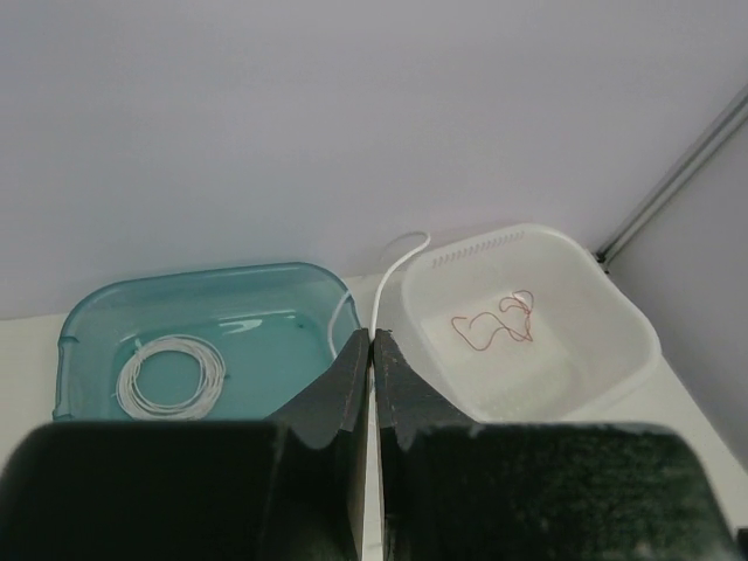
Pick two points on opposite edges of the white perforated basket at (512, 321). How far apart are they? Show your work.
Real span ≈ 29.0 cm
Opposite edges: (445, 247), (590, 412)
Apparent span = sqrt((590 - 445)^2 + (412 - 247)^2) = 220 px
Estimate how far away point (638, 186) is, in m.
0.830
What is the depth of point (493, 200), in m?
0.731
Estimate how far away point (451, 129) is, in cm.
58.1
